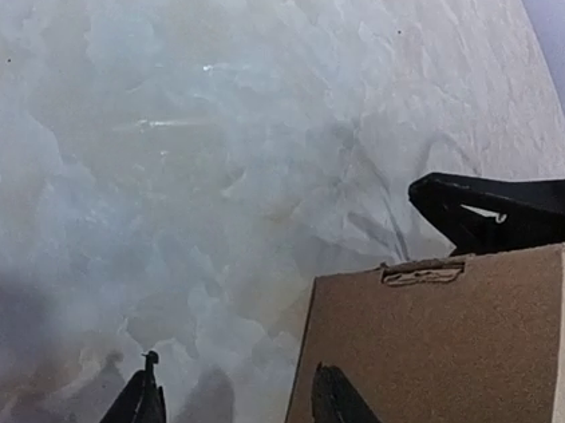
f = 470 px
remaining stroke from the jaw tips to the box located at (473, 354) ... 0.006 meters
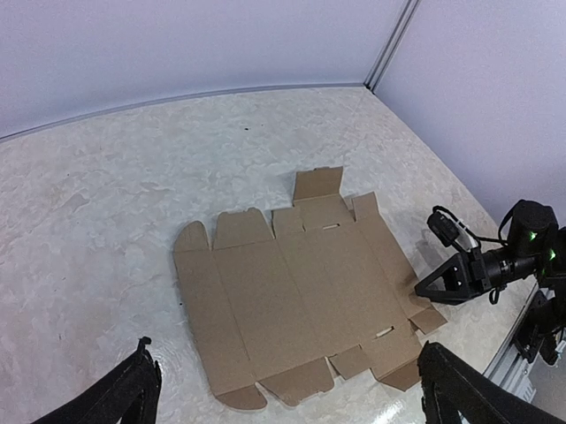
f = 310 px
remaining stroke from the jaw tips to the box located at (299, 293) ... 0.242 meters
